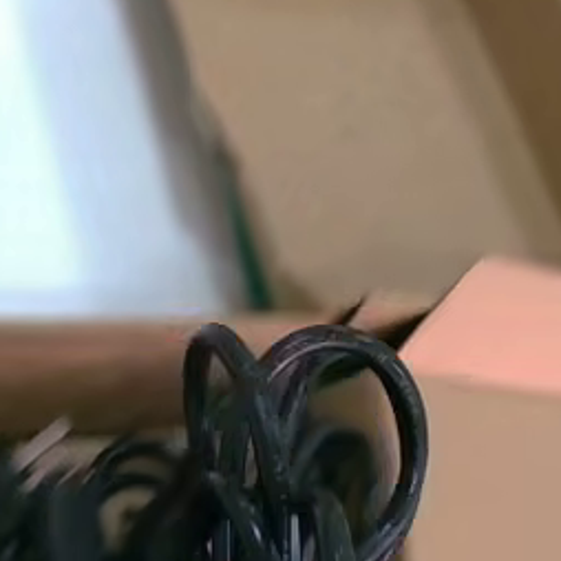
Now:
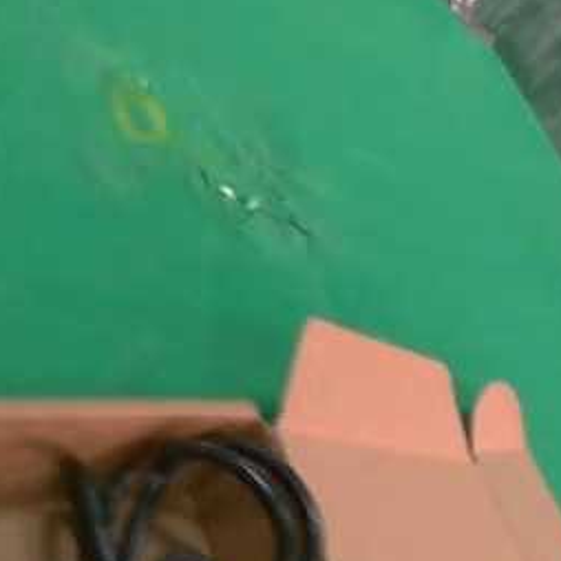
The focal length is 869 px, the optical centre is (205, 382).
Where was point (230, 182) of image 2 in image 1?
out of view
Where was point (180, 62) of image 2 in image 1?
out of view
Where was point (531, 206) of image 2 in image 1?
out of view
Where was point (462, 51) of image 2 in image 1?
out of view
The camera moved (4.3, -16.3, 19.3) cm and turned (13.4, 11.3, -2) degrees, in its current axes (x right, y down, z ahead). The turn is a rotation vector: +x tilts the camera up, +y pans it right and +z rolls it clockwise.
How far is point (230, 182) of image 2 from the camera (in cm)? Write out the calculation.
Same point in image 1: out of view, so can't triangulate
Depth ≈ 48.0 cm
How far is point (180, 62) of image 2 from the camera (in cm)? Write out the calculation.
Same point in image 1: out of view, so can't triangulate
Depth ≈ 52.1 cm
